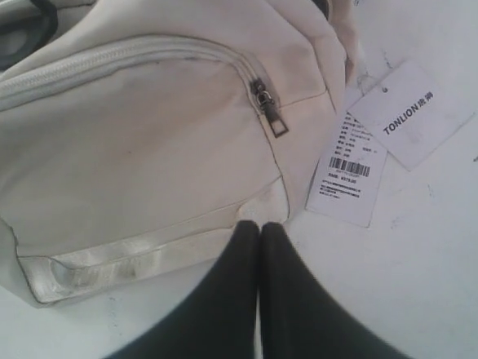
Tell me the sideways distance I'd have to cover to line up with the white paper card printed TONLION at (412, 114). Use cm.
12.3 right
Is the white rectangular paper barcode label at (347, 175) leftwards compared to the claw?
no
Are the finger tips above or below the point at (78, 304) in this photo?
above
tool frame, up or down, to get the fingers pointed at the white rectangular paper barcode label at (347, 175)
down
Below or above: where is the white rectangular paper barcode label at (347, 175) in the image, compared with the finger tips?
above
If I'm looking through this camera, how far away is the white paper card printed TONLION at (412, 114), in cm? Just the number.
31.9
